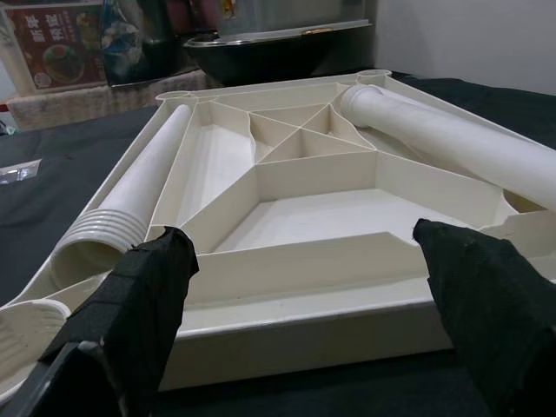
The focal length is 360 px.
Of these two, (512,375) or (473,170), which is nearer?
(512,375)

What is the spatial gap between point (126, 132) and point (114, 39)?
0.51m

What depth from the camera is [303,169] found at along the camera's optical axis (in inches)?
10.97

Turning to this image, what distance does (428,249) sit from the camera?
0.09 m

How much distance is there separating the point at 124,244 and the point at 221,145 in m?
0.23

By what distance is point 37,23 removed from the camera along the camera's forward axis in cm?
80.2

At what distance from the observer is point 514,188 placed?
20.4 cm

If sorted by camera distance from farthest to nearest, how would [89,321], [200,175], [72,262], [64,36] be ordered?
[64,36], [200,175], [72,262], [89,321]

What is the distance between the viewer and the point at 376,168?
0.914ft

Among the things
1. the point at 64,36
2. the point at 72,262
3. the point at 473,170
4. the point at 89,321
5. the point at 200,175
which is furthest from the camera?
the point at 64,36

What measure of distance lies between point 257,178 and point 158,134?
15.4 centimetres

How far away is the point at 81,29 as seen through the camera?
831 millimetres

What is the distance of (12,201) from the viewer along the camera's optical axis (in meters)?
0.32

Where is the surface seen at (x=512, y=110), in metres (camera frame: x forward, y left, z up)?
(0.432, -0.280, 0.115)

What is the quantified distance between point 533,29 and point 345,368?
0.54 metres

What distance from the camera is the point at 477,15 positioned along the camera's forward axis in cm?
53.7

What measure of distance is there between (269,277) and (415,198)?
137mm

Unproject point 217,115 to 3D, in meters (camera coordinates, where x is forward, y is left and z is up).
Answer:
(0.451, 0.082, 0.115)

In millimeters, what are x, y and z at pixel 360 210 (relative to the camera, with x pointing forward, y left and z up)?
(255, -56, -4)

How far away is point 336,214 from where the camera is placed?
25.3cm

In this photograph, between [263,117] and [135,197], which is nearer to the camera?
[135,197]

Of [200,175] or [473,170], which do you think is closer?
[473,170]
